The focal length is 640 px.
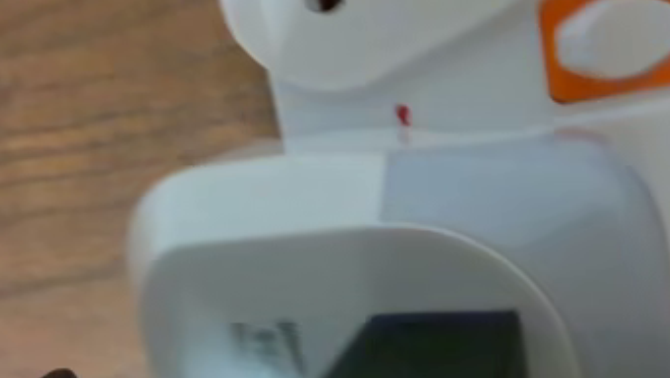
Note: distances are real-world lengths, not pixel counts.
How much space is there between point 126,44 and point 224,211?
0.080m

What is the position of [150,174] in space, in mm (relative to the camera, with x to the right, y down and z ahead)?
(-42, -3, 147)

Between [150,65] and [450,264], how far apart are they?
0.097m

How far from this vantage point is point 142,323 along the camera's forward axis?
0.273ft

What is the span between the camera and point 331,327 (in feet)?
0.233

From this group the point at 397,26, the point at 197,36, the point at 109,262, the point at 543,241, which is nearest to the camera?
the point at 543,241

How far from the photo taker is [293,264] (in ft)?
0.233

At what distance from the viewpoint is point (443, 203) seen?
6.7cm

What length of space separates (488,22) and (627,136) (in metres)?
0.026

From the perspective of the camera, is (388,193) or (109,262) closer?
(388,193)

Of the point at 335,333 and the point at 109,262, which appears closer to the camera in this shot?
the point at 335,333

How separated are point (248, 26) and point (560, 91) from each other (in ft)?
0.154

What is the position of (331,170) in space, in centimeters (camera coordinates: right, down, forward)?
(0.0, -0.2, 7.4)

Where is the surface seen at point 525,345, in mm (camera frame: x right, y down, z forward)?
(19, 16, 63)

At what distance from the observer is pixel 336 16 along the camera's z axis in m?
0.092

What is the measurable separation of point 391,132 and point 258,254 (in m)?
0.034

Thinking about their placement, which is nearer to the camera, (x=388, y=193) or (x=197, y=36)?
(x=388, y=193)

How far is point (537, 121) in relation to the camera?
0.091 m

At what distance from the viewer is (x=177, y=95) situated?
0.139 m

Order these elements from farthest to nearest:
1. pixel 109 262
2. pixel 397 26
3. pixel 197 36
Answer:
pixel 109 262, pixel 197 36, pixel 397 26

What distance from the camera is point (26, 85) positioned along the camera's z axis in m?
0.152

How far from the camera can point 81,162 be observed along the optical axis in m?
0.152
